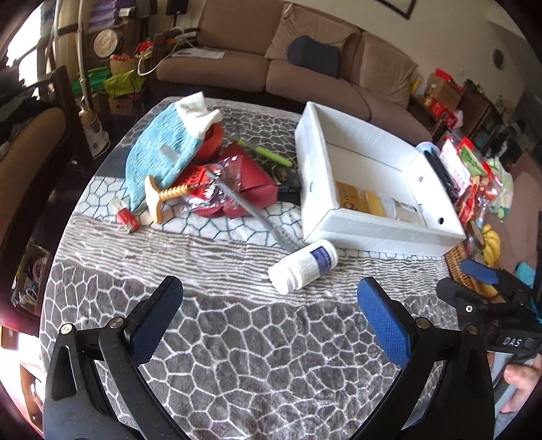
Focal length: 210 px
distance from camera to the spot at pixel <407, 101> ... 49.5 inches
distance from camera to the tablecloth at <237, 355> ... 8.5 inches
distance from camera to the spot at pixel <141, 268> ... 9.6 inches
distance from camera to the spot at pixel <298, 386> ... 8.0 inches
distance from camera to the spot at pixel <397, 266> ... 13.9 inches
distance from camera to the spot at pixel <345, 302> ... 11.3 inches
